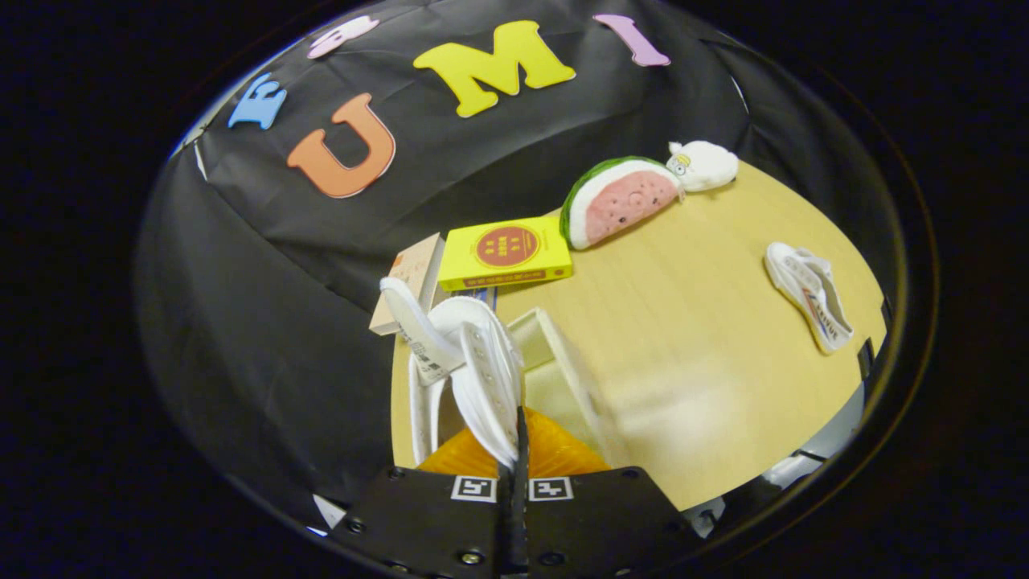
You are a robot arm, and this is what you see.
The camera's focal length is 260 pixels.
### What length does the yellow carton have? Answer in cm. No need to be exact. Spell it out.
Twenty-six centimetres.

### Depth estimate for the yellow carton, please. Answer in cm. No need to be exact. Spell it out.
Fifty-two centimetres.

